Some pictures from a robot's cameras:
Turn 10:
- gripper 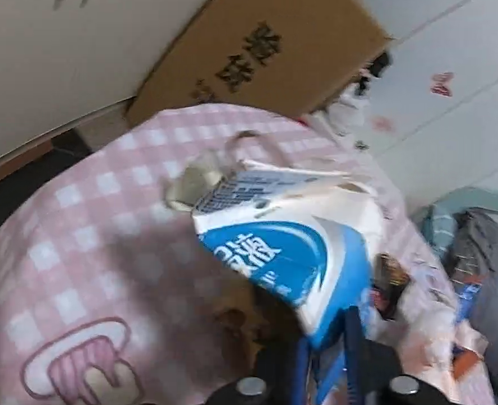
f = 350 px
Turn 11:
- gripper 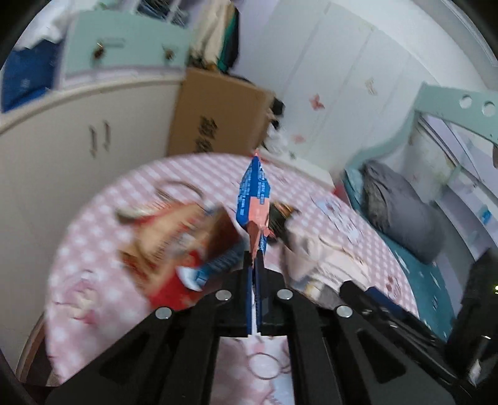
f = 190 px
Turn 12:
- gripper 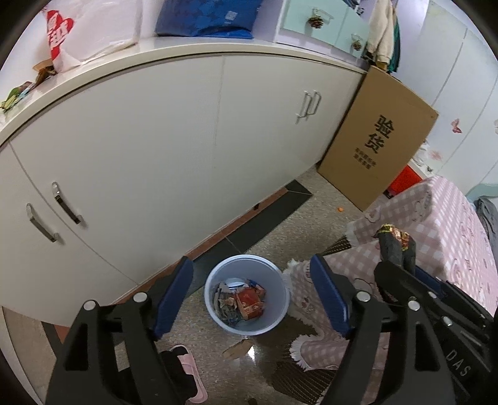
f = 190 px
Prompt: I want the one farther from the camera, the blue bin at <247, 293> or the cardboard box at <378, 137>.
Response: The cardboard box sits farther back.

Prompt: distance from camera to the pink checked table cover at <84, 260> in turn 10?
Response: The camera is 13.6 cm from the pink checked table cover at <84, 260> in turn 10.

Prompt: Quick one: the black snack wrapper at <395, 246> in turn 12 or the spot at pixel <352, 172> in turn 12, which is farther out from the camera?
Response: Farther: the spot at pixel <352, 172> in turn 12

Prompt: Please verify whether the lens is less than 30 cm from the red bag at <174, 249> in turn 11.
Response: yes

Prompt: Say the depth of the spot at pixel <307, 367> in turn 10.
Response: Somewhere near 8.8 cm.

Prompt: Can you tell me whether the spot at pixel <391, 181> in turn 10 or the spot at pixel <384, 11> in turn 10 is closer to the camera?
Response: The spot at pixel <384, 11> in turn 10 is closer.

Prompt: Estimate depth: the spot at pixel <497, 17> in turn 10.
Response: Looks like 107.6 cm.

